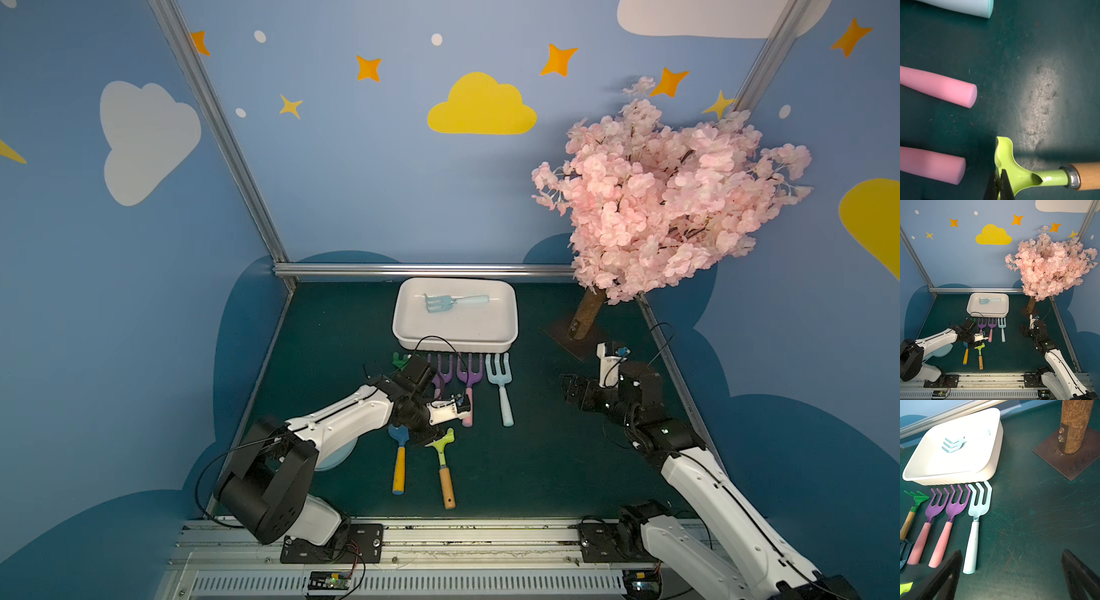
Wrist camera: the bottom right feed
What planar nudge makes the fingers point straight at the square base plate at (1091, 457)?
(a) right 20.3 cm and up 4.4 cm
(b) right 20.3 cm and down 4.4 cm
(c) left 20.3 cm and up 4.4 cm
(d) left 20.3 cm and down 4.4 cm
a
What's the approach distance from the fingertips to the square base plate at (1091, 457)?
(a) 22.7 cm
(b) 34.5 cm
a
